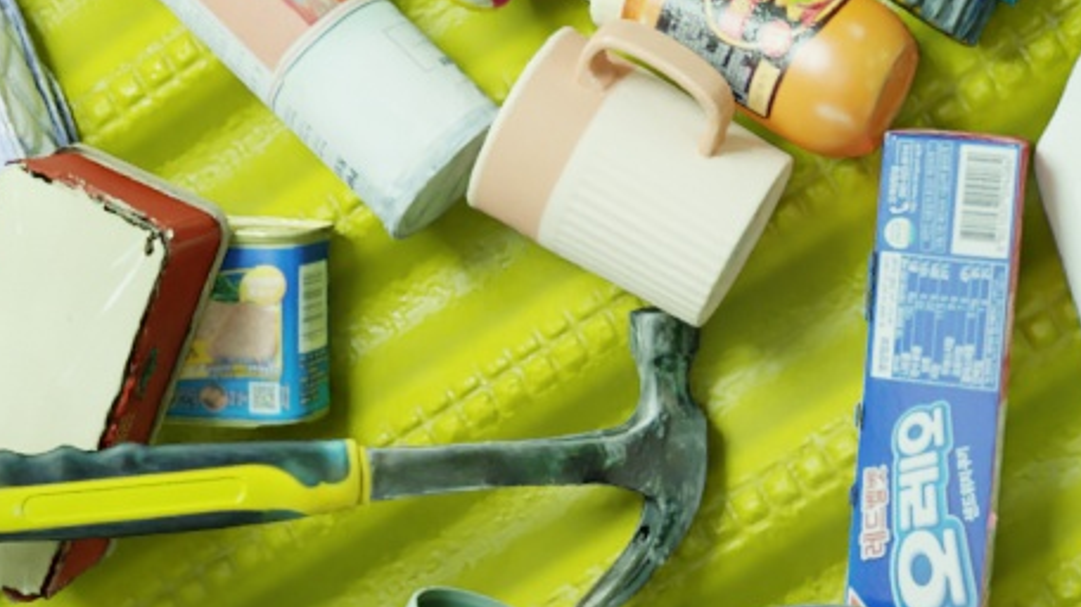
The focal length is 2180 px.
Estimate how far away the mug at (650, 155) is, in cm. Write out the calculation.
Edge pixels: (511, 88), (764, 229)
Actual span ≈ 11.5 cm
Apparent span = sqrt((764 - 511)^2 + (229 - 88)^2) = 290 px
Depth = focal length * actual span / apparent span = 2180 * 11.5 / 290 = 86.4 cm
